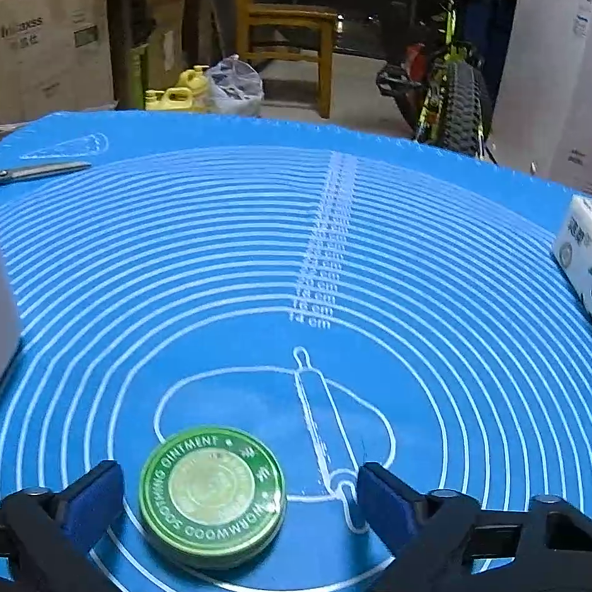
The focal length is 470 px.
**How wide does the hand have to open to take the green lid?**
47 mm

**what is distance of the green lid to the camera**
146 mm

